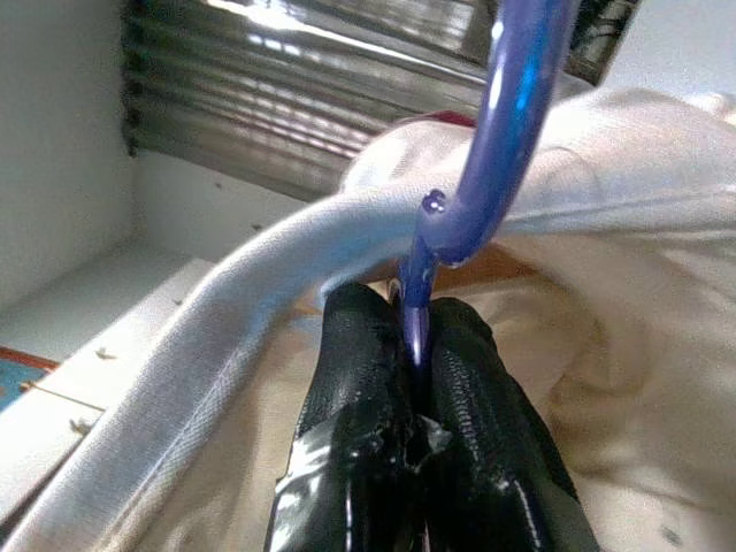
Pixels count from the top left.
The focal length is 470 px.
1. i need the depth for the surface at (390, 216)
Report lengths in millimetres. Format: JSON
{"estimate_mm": 84}
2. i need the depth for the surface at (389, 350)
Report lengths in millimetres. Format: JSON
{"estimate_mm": 69}
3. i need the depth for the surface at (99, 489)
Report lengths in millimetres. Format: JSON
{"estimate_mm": 84}
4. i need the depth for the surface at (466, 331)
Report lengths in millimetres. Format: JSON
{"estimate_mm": 74}
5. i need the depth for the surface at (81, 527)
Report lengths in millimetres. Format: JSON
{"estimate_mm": 85}
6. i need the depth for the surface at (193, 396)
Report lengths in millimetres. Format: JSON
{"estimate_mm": 88}
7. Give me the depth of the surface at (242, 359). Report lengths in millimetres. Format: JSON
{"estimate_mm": 90}
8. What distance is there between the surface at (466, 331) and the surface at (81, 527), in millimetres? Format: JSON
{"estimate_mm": 79}
